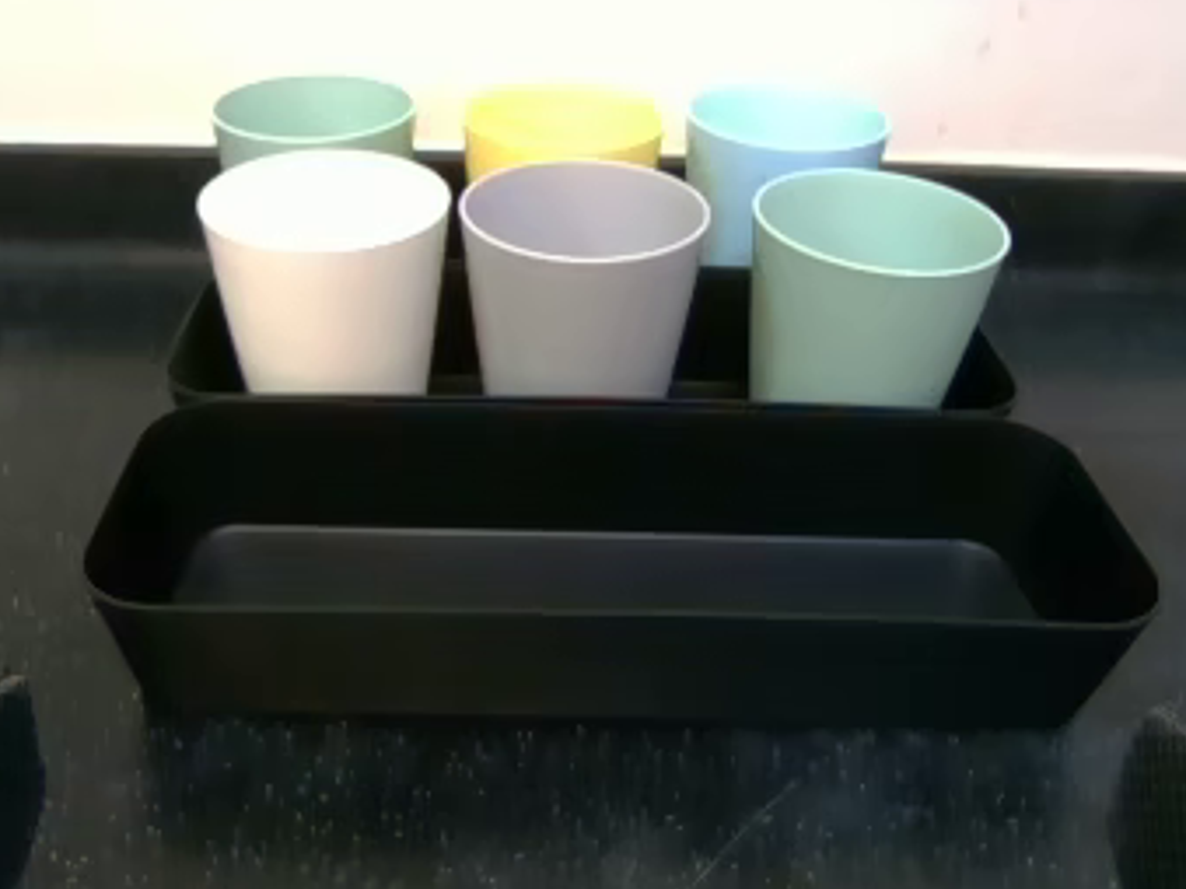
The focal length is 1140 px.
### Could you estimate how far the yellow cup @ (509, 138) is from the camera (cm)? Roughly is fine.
38 cm

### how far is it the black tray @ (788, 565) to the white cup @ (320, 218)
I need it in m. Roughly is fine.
0.18 m

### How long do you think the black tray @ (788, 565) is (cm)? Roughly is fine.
26 cm

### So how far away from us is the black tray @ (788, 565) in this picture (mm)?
332 mm

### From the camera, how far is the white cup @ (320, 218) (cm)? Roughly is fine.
36 cm

